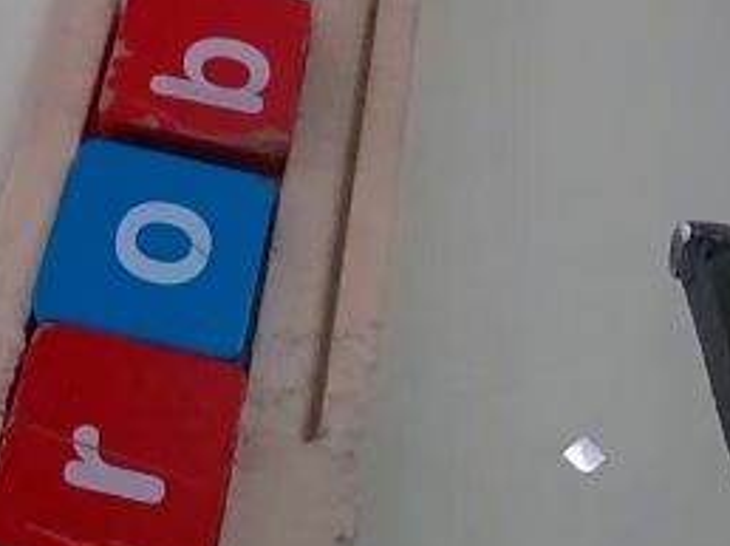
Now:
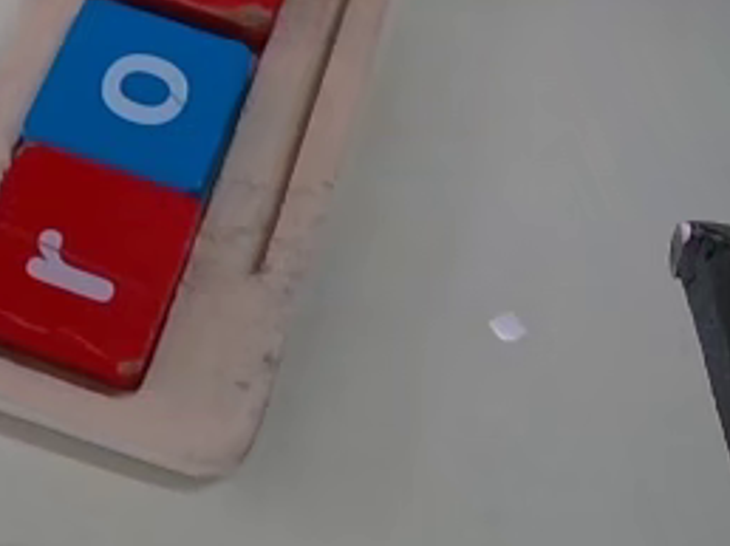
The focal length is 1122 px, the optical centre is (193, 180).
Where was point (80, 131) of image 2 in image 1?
[98, 302]
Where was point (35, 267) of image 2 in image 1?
[72, 472]
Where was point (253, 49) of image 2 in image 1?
[272, 178]
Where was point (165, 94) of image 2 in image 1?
[186, 246]
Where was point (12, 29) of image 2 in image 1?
[3, 183]
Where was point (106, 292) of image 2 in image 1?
[155, 491]
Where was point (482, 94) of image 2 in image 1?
[519, 197]
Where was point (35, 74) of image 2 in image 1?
[37, 236]
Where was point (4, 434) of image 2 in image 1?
out of view
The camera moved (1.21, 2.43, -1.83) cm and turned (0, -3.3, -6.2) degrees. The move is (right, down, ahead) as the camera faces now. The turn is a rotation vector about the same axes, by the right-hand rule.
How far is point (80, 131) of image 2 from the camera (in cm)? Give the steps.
In image 1: (98, 302)
Lens distortion: small
Without the rotation = (98, 302) rotated by (0, 3.3, 6.2) degrees = (150, 294)
Parallax in y = 294 − 131 = 163 px
Pixels from centre = 294 − 180 = 114 px
Depth = (focal length × move down − pixels from centre × move ahead) / parallax = (1122 × 2.43 − 114 × (-1.83)) / 163 = (2726.46 − (-208.62)) / 163 = 2935.08 / 163 = 18.0 cm
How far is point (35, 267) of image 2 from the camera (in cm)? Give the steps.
In image 1: (72, 472)
Lens distortion: small
Without the rotation = (72, 472) rotated by (0, 3.3, 6.2) degrees = (106, 459)
Parallax in y = 459 − 267 = 192 px
Pixels from centre = 459 − 180 = 279 px
Depth = (focal length × move down − pixels from centre × move ahead) / parallax = (1122 × 2.43 − 279 × (-1.83)) / 192 = (2726.46 − (-510.57)) / 192 = 3237.03 / 192 = 16.9 cm
